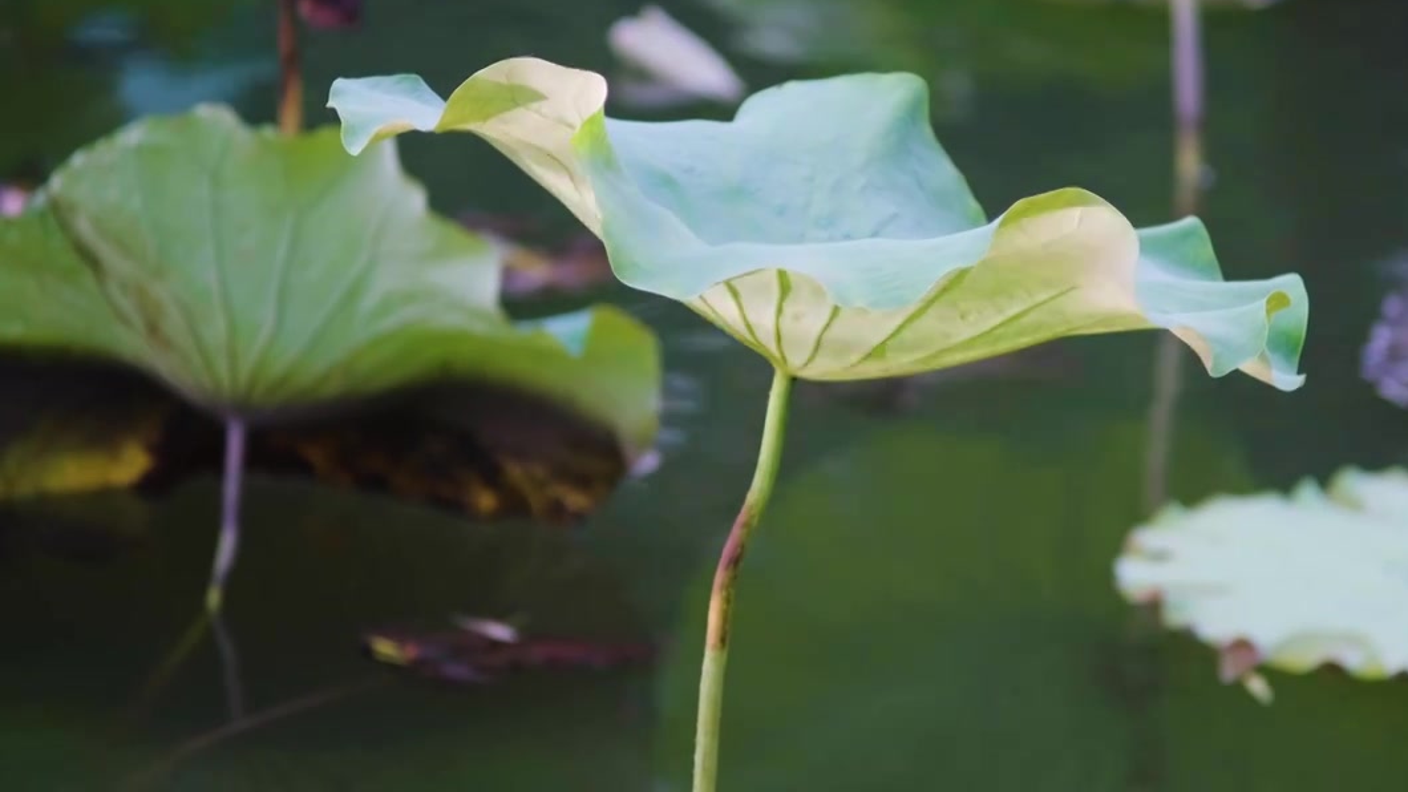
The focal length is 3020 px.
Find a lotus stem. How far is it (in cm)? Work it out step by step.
Pixel: (728, 586)
Edges: (691, 787), (783, 372)
Size in the image = sqrt((783 - 691)^2 + (787 - 372)^2) = 425 px
Actual size: about 17.5 cm
Depth = focal length * actual size / size in the image = 3020 * 17.5 / 425 = 124.4 cm
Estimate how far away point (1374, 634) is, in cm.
167.3
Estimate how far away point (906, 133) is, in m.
1.399
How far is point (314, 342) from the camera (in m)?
1.664
